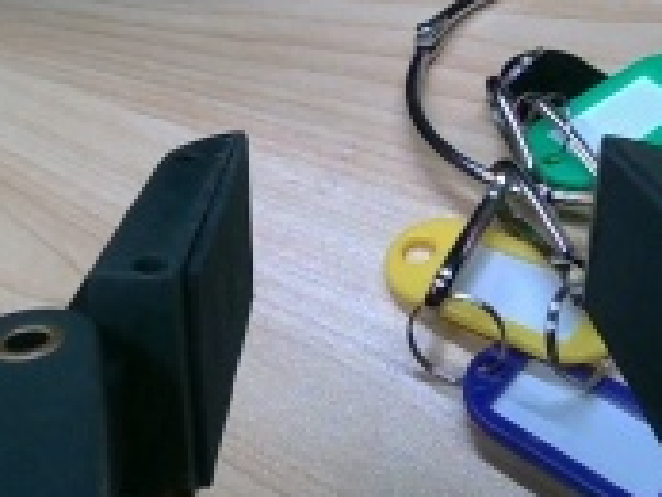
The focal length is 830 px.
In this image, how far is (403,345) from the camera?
0.156 meters

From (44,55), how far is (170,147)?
2.29 inches

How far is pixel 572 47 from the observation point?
0.196m

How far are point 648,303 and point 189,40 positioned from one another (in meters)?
0.164

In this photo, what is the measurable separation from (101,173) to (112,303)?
0.425 feet

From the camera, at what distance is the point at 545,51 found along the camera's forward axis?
0.182 metres

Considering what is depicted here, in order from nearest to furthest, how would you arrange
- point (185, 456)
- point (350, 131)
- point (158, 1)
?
point (185, 456), point (350, 131), point (158, 1)

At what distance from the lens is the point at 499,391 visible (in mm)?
142

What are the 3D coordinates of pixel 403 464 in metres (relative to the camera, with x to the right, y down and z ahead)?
(0.012, 0.036, 0.142)

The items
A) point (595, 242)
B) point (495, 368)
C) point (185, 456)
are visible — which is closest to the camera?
point (185, 456)

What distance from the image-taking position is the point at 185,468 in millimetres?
78

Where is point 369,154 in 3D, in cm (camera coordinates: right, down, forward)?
(0.9, -2.1, 18.5)

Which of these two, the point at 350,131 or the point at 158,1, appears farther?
the point at 158,1

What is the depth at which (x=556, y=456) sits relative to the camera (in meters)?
0.133

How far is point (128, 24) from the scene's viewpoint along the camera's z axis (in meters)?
0.230

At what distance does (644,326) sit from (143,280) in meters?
0.053

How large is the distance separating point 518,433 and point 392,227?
5.3 centimetres

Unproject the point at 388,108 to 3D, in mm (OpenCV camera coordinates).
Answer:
(14, -33, 193)

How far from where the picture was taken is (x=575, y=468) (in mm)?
132

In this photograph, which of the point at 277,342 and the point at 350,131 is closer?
the point at 277,342

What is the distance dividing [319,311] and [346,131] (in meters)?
0.049

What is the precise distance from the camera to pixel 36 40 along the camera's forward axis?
233mm

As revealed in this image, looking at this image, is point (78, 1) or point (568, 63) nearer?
point (568, 63)
